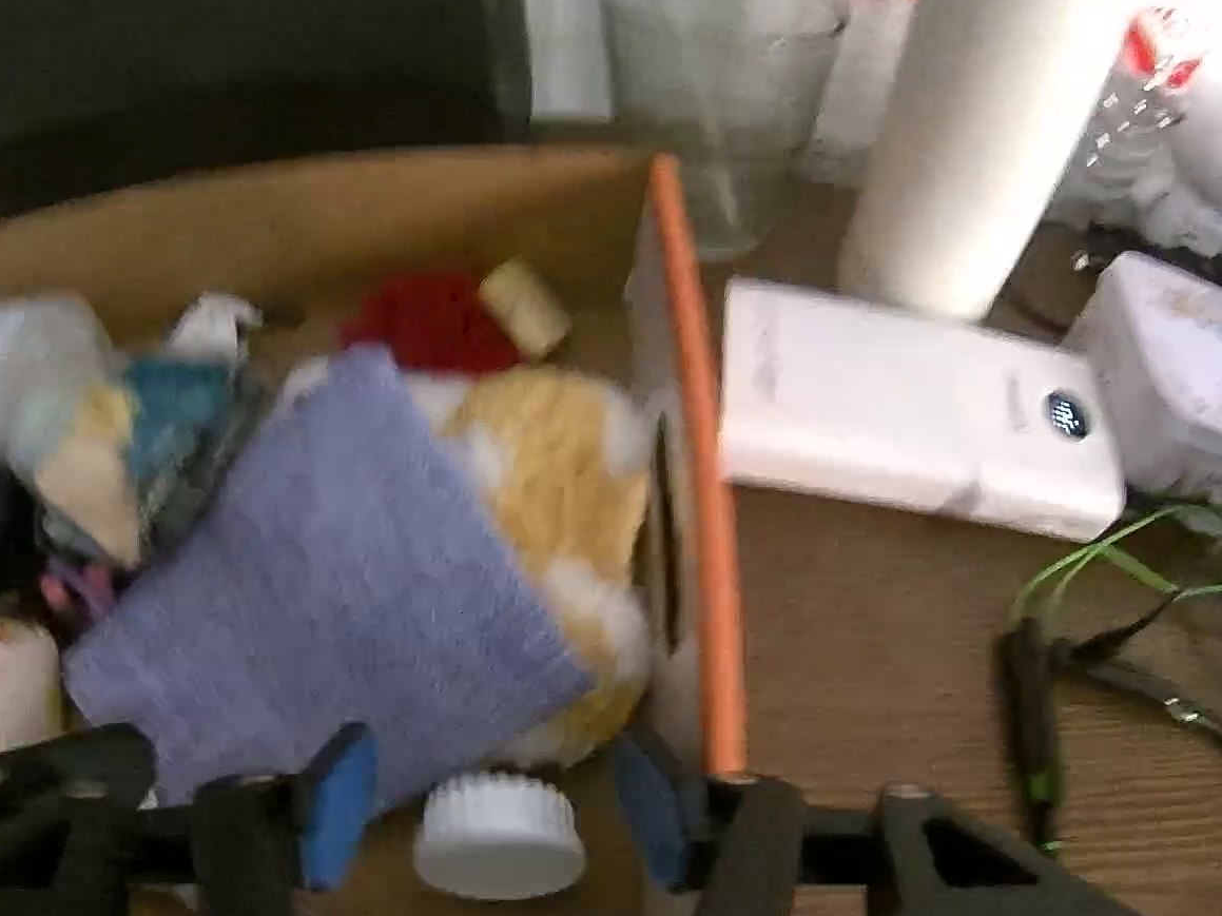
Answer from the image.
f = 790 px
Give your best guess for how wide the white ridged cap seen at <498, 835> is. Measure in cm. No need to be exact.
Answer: 4
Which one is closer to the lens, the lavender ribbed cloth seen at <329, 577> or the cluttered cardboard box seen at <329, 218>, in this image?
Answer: lavender ribbed cloth
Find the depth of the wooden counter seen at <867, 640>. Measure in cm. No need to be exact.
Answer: 22
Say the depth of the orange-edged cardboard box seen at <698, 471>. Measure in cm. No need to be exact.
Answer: 17
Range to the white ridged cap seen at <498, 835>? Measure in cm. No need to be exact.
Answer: 16
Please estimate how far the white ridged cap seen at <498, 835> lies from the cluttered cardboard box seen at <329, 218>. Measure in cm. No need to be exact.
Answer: 20
